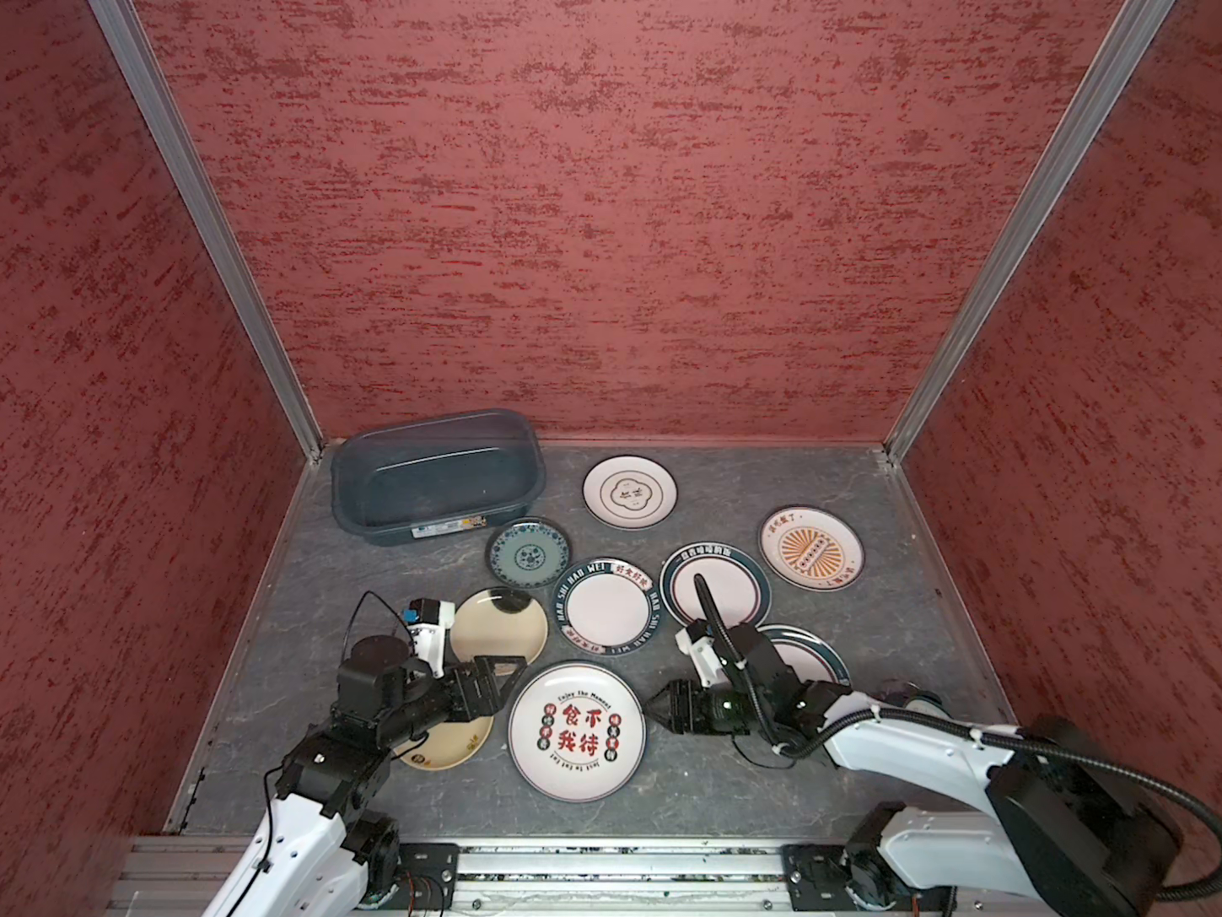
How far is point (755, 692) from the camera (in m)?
0.679
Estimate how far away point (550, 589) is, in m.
1.006
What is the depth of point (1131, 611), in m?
0.753
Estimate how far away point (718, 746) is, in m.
0.864
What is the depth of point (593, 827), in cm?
79.4
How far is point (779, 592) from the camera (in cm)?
102.4
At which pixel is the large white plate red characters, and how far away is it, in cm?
(576, 731), 86.8 cm
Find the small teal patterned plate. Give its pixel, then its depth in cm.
(527, 552), 107.5 cm
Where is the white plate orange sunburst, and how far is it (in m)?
(814, 547), 1.084 m
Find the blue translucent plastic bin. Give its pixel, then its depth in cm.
(390, 482), 118.4 cm
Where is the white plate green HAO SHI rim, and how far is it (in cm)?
(602, 606), 100.4 cm
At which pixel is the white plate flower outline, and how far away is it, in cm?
(630, 492), 116.2 cm
